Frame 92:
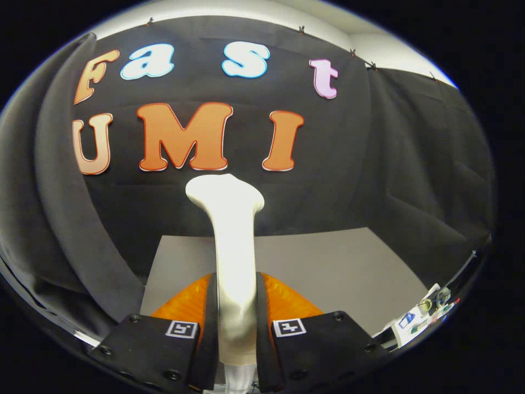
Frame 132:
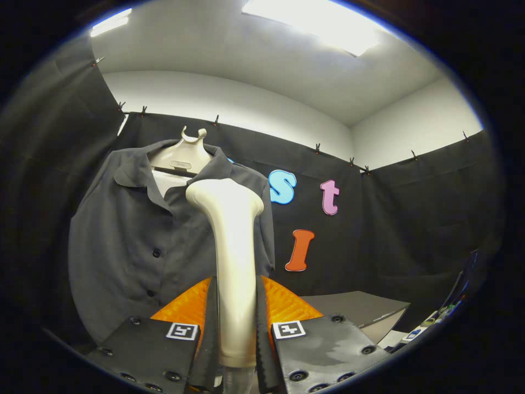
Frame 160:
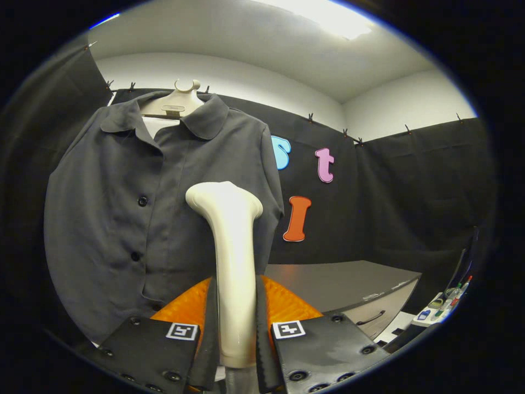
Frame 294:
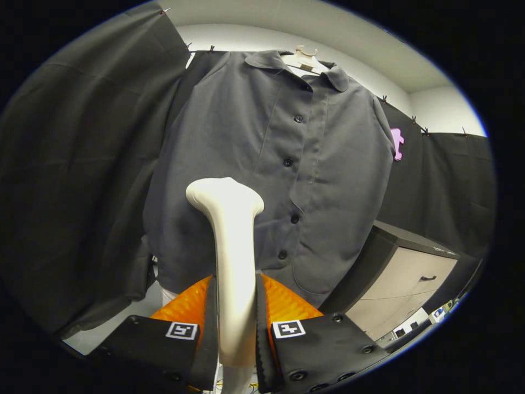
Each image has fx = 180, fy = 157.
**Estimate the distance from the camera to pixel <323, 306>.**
That's 36.0cm.

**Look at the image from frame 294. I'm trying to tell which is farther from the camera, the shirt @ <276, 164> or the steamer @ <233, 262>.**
The shirt is deeper.

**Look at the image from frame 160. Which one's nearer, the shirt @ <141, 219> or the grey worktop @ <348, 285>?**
The shirt, by the look of it.

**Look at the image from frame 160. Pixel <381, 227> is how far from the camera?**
Approximately 116.8cm.

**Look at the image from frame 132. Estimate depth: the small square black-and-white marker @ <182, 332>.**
The small square black-and-white marker @ <182, 332> sits about 5.0cm away.

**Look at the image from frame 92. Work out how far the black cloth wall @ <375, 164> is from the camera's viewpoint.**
Close to 95.1cm.

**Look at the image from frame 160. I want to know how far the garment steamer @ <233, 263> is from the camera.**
About 12.2cm.

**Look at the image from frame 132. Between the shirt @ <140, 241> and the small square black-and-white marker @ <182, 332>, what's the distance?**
Just about 30.5cm.

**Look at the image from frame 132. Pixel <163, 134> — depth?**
Looks like 109.3cm.

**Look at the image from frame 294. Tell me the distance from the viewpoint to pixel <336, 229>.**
Its depth is about 32.2cm.

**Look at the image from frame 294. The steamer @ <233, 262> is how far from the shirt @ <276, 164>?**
I'd say 22.9cm.

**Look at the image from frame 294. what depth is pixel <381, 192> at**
I'd say 30.9cm.

